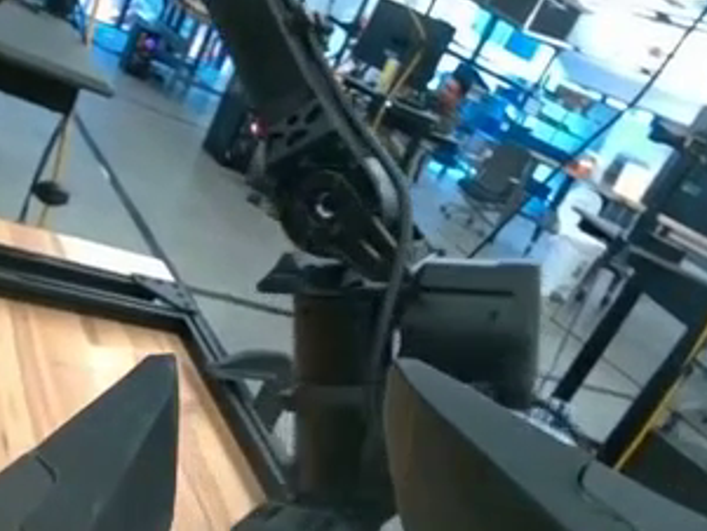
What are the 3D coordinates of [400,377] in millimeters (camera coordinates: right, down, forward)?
(6, 15, 101)

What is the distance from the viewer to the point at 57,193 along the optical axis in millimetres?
1247

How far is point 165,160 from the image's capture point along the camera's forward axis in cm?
466.7

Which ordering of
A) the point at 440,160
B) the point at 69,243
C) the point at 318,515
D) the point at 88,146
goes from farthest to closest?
the point at 440,160
the point at 88,146
the point at 69,243
the point at 318,515

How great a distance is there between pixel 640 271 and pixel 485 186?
262.1 centimetres

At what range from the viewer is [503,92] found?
17.645 ft

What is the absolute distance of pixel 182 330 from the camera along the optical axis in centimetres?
74.8

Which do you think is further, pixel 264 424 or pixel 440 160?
pixel 440 160

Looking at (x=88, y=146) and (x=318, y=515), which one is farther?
(x=88, y=146)

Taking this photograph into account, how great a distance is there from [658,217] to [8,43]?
7.636 feet

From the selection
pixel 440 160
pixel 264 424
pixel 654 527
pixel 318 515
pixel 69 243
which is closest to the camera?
pixel 654 527

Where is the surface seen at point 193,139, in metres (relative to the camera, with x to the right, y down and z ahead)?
(-1.177, -0.918, 5.495)

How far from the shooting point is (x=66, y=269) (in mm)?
718

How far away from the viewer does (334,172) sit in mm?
397

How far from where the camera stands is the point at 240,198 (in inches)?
184.66

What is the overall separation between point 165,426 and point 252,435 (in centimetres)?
55.4

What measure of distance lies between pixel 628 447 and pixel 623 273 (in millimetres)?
624

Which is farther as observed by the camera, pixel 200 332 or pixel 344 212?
pixel 200 332

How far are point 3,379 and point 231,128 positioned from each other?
4.92 meters

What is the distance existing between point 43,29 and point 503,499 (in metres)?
1.22

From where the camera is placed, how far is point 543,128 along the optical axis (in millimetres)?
5331

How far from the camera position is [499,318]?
388 mm

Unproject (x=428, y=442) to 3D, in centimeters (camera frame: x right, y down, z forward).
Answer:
(0.8, 2.1, 9.0)
